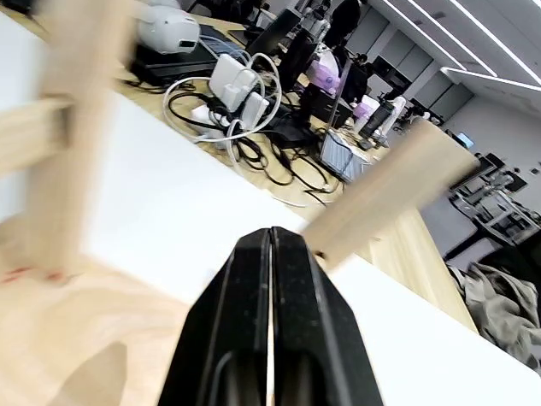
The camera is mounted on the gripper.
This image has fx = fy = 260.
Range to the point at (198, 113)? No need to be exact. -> 51 cm
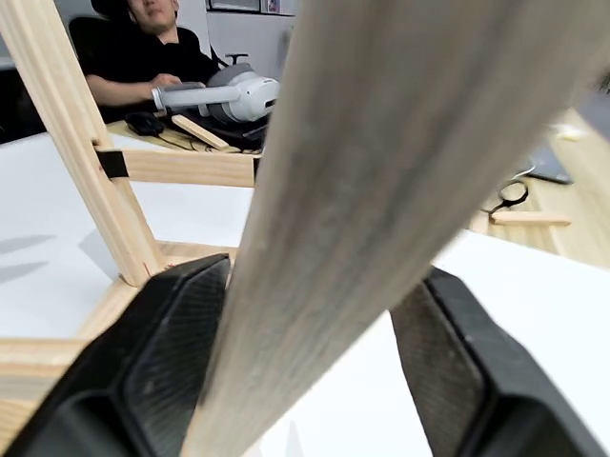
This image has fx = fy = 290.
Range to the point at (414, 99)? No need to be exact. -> 4 cm
